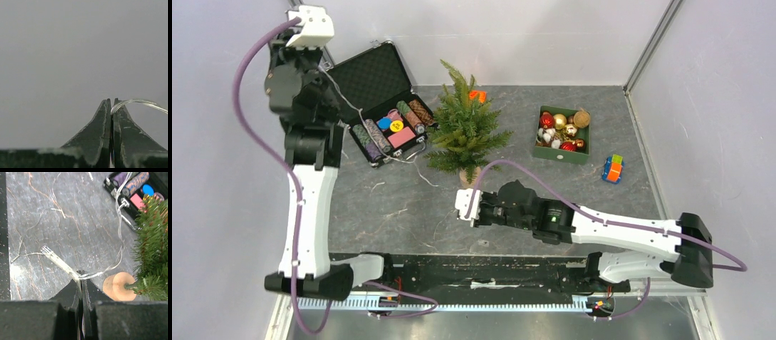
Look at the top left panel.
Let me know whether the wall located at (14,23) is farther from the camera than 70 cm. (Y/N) N
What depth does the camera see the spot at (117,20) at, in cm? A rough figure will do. 41 cm
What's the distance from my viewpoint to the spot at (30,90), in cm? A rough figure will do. 34 cm
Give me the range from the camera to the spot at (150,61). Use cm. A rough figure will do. 45 cm
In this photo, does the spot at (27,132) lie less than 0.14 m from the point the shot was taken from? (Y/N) N
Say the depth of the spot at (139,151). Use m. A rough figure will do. 0.08 m
